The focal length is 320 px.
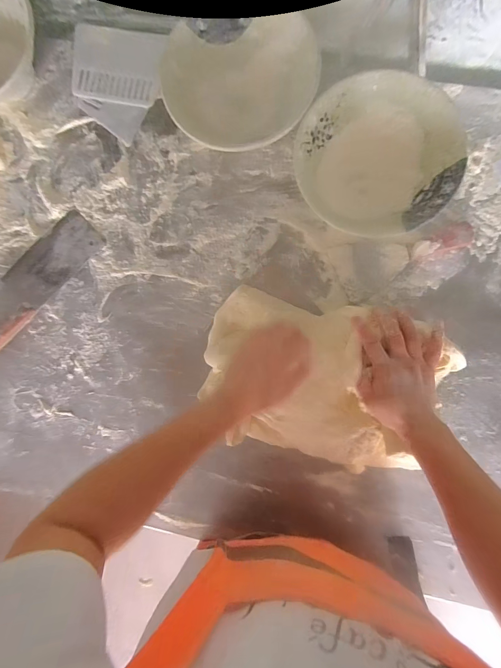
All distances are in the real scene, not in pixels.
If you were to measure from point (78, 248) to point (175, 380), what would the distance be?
0.28 metres

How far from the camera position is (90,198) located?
545 millimetres

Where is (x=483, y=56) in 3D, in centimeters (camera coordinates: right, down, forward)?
(34.4, -41.0, 47.1)

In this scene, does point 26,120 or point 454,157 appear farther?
point 26,120

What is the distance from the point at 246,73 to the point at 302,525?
0.70m

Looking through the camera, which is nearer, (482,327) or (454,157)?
(454,157)

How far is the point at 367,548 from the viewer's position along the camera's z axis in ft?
1.63

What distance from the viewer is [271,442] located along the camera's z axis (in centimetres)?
50.2

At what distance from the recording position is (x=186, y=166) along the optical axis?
0.53 metres

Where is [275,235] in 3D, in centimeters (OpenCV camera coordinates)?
(4.1, -16.1, 52.1)

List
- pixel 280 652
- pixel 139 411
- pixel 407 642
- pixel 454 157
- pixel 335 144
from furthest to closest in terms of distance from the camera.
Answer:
1. pixel 139 411
2. pixel 335 144
3. pixel 454 157
4. pixel 407 642
5. pixel 280 652

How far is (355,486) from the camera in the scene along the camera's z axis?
1.643ft

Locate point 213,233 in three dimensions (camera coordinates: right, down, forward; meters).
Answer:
(-0.062, -0.166, 0.529)

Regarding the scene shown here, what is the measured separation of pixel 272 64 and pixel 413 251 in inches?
13.65

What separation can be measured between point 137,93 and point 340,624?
2.340 ft

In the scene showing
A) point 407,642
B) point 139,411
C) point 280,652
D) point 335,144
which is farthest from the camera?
point 139,411

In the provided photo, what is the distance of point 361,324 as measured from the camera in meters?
0.42

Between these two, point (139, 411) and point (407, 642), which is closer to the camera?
point (407, 642)

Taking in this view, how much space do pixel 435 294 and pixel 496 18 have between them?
361mm

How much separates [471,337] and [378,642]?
1.454ft

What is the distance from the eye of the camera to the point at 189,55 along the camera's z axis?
46.0 centimetres

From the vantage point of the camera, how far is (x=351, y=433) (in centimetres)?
43.4

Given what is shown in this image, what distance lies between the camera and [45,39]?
55.4cm
